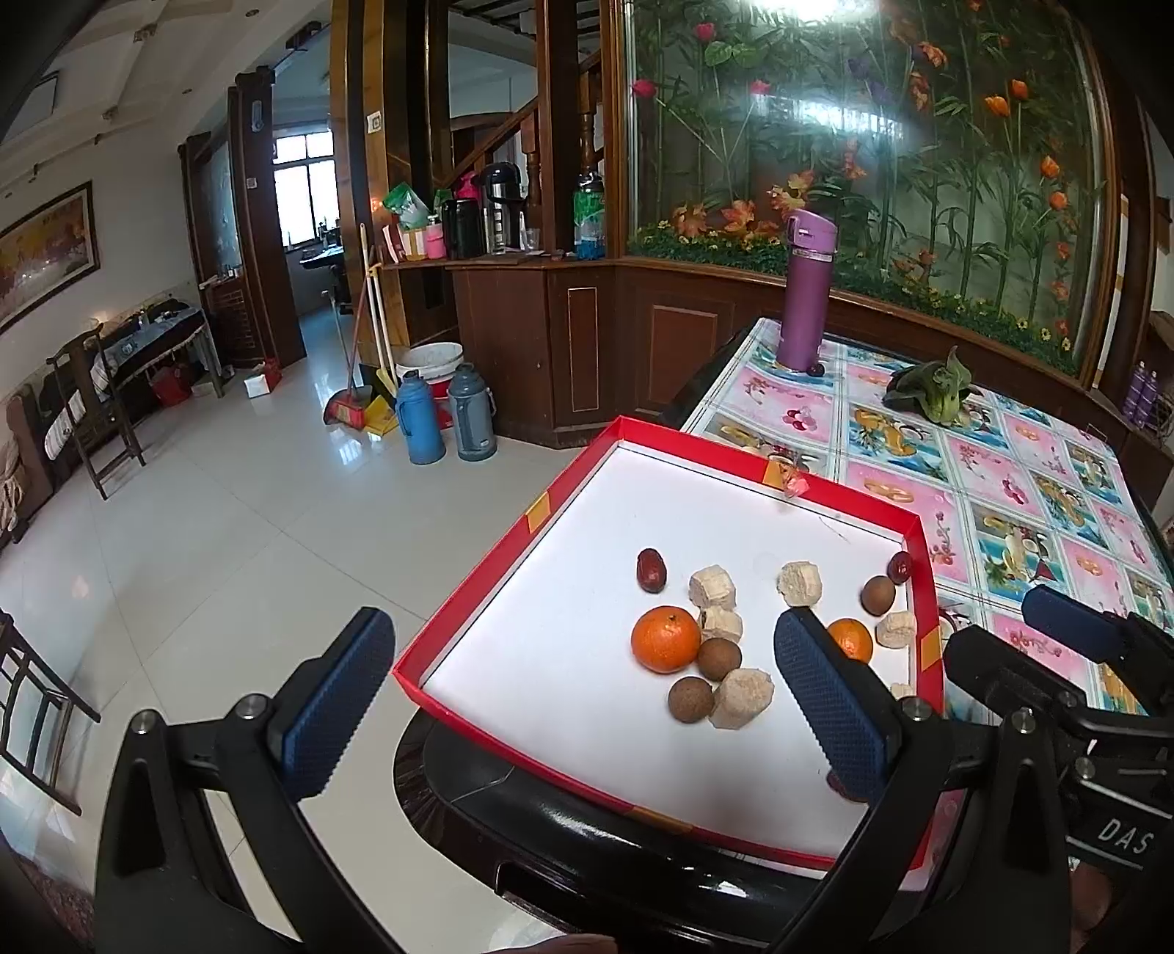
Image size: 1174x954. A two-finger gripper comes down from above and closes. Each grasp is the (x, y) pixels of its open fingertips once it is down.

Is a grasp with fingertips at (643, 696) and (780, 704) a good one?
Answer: Yes

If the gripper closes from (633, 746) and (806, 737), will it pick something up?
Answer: No

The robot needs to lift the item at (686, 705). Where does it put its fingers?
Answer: [[632, 715], [785, 688]]

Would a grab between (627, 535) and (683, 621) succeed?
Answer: No

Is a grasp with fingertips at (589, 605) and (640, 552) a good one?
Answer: No

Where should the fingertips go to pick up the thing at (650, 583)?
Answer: [[617, 577], [679, 576]]

